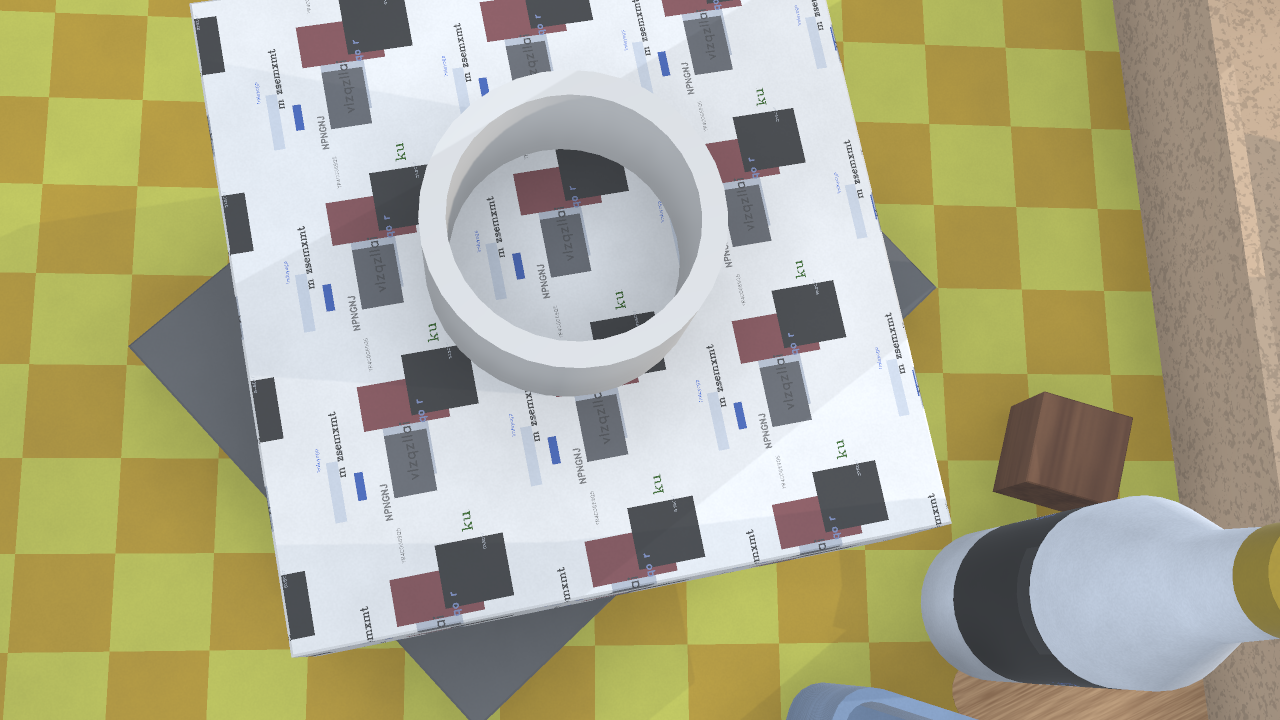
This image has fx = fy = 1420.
does the camera sit more than 93 cm from the bottle at (1103, 596)
Reply YES or NO.
NO

From where this photo was taken, how far away is the block at (1062, 453) (cm)? Round it.
I'd say 55 cm.

Estimate how far from the lens the box at (556, 251) is. Measure in cm. Round it.
Looks like 47 cm.

distance camera the point at (305, 467)
Measure in cm. Round it.
44 cm from the camera.

Give the 3D distance separating the box at (556, 251) and the block at (1062, 453). Measure in cm. Round it.
That's roughly 22 cm.

does the point at (543, 612) exceed 120 cm in distance from the camera
Reply YES or NO.
NO

The bottle at (1103, 596) from the point at (881, 188), distance (cm)? Round it.
Roughly 24 cm.

